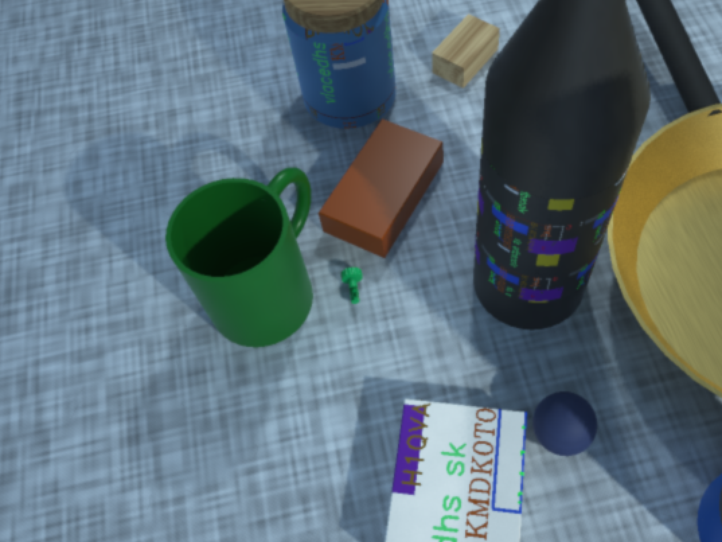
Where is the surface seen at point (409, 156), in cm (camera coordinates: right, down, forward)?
(3.5, -8.1, 52.7)

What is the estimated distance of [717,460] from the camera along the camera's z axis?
1.404ft

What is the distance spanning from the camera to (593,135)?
0.31m

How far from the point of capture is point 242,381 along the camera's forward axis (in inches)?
19.09

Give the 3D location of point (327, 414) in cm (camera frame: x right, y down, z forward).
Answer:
(-2.1, 9.0, 46.8)

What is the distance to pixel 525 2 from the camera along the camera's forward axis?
629 millimetres

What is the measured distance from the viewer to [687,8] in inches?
23.91

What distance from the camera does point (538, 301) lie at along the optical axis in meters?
0.45

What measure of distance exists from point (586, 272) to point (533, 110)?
0.494ft

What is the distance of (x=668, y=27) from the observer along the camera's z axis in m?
0.52

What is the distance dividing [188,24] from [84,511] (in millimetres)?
406

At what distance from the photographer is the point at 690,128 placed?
501 millimetres

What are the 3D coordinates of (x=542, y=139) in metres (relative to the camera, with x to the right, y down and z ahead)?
(0.079, -0.058, 0.320)

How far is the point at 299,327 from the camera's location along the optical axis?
498mm

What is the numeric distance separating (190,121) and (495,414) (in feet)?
1.11
